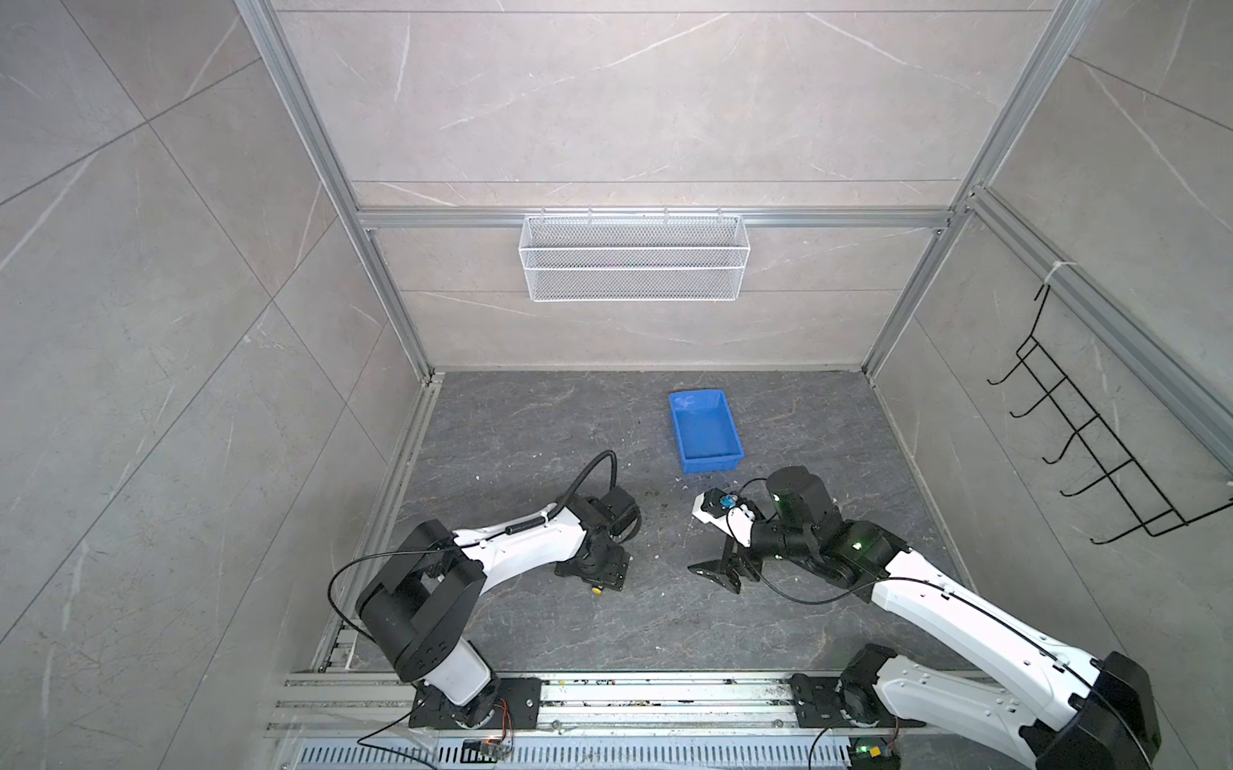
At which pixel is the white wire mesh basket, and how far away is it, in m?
(702, 261), 0.905 m
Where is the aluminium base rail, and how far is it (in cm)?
(545, 718), 73.7 cm
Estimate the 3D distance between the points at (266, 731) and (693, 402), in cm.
98.4
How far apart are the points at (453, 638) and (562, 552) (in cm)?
16.6
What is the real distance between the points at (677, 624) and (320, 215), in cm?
98.9
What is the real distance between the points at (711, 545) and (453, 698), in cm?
51.8
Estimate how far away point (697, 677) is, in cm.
78.4
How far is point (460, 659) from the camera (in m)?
0.567
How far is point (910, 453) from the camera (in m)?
1.130
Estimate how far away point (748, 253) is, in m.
0.875
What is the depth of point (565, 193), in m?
0.917
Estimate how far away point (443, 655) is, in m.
0.478
